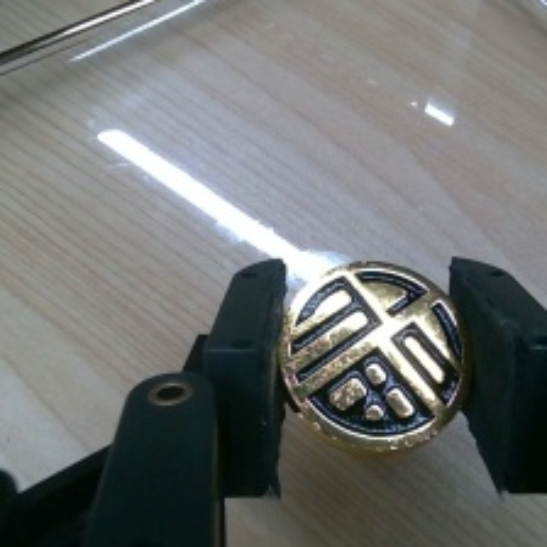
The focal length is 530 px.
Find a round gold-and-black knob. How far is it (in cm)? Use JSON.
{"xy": [372, 357], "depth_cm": 7.7}
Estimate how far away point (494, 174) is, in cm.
15.2
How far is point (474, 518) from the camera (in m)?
0.119
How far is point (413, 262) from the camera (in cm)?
14.1
